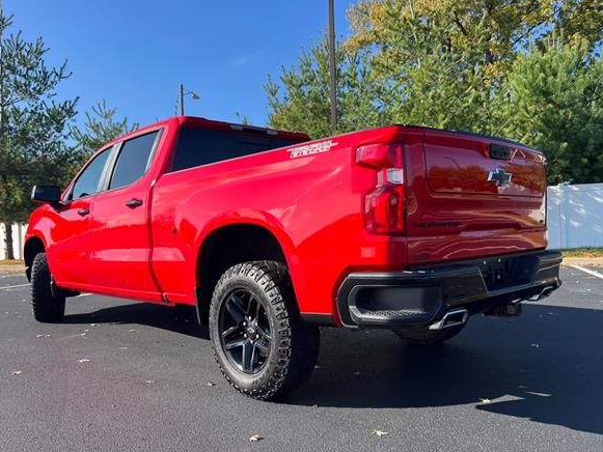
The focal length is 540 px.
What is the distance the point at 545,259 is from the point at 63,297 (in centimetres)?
523

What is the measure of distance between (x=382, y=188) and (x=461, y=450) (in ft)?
4.70

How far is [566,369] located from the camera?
13.5 ft

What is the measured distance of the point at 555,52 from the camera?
15.8 m

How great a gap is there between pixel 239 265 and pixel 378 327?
3.94 ft

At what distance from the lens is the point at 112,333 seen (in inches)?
233

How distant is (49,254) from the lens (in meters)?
5.99

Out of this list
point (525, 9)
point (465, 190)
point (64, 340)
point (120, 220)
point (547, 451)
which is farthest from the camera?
point (525, 9)

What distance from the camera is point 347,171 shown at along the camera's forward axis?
2.90 metres

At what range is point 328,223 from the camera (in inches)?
117

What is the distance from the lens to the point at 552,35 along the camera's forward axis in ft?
59.3

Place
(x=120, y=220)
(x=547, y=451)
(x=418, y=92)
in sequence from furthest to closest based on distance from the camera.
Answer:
(x=418, y=92) → (x=120, y=220) → (x=547, y=451)

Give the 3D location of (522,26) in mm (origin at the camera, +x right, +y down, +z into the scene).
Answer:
(9899, -8944, 24004)

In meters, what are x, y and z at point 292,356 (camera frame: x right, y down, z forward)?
(-0.06, 0.80, 3.30)

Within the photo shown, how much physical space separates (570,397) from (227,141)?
3.39 meters

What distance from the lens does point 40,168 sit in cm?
1915

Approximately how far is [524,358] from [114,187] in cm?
392

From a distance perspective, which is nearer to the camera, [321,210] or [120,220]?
[321,210]

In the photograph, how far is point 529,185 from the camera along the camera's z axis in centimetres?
387

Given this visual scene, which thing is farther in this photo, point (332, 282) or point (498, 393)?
point (498, 393)

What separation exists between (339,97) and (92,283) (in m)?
13.4

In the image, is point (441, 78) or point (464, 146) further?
point (441, 78)

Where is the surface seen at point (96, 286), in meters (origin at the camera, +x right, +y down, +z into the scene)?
(-2.01, 0.59, 5.28)
